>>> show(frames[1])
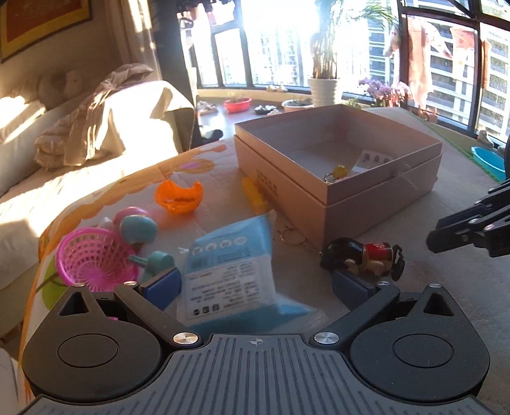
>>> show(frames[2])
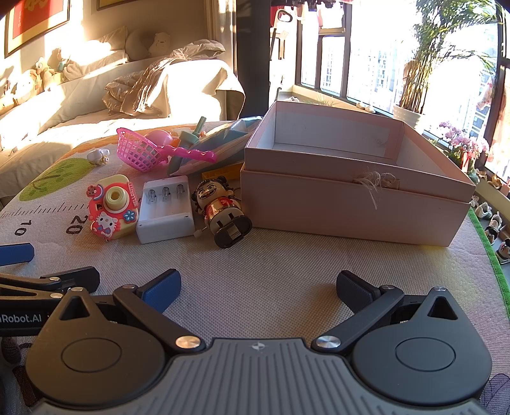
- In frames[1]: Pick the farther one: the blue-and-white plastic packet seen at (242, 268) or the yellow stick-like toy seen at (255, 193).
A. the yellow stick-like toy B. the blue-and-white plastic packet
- A
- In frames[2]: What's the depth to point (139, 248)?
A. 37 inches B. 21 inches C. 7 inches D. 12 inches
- C
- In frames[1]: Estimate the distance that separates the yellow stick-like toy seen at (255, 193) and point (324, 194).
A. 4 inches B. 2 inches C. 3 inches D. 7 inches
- A
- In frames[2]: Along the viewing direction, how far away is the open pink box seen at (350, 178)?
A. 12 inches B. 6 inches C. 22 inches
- B
